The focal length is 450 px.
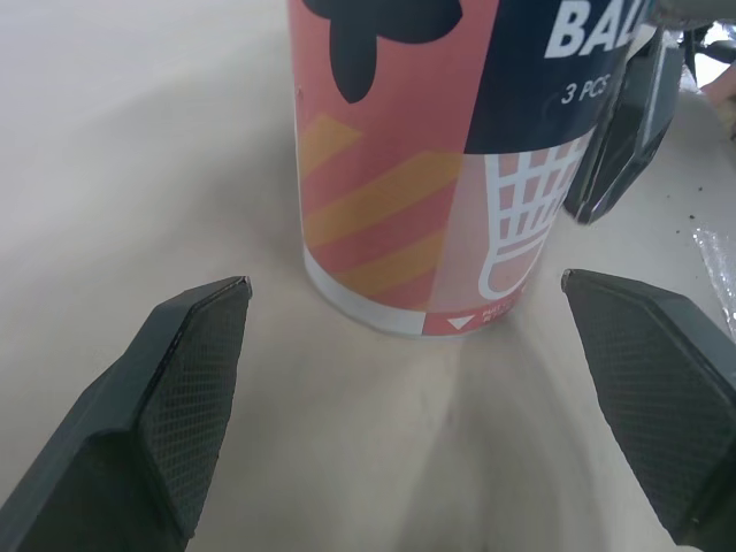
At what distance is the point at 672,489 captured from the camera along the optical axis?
0.218 feet

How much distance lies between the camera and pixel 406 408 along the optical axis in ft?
0.35

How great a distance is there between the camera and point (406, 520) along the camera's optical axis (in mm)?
90

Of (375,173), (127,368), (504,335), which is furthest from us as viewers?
(504,335)

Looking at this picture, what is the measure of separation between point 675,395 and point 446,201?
0.05 m

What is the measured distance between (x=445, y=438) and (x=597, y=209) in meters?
0.07

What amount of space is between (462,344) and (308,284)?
0.04m

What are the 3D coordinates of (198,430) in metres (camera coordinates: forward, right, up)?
(0.071, -0.027, -0.025)

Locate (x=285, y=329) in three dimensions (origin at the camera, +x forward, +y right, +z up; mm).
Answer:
(116, -21, -14)

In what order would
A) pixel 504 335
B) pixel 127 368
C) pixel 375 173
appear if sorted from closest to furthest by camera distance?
pixel 127 368 < pixel 375 173 < pixel 504 335

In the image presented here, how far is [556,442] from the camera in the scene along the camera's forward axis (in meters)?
0.10

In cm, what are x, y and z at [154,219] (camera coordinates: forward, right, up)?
(14.2, -6.8, 1.7)

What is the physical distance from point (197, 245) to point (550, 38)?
0.11 m

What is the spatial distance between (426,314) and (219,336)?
52 mm

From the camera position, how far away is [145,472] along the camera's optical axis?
59 millimetres

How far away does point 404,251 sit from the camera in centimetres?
9.7

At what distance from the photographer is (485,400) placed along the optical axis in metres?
0.11

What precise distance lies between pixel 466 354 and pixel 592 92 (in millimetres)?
66

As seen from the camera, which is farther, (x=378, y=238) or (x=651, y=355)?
(x=378, y=238)

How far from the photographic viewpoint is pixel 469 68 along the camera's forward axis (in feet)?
0.22

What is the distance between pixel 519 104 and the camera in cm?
7.1

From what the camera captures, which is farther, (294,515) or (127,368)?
(294,515)

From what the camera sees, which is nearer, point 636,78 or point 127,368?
point 127,368
